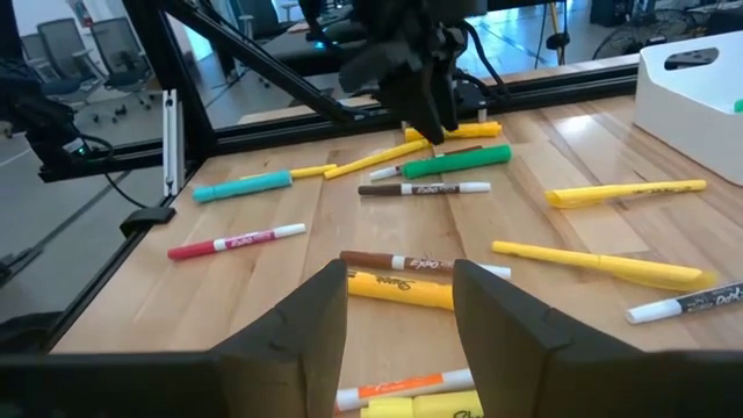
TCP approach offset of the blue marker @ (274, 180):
33.8 centimetres
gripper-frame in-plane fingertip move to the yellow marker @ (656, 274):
right by 18.0 centimetres and down by 7.0 centimetres
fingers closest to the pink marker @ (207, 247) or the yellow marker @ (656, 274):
the yellow marker
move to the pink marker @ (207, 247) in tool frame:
left by 16.6 centimetres, down by 10.4 centimetres and forward by 23.1 centimetres
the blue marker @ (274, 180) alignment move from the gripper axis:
left by 12.3 centimetres and down by 6.8 centimetres
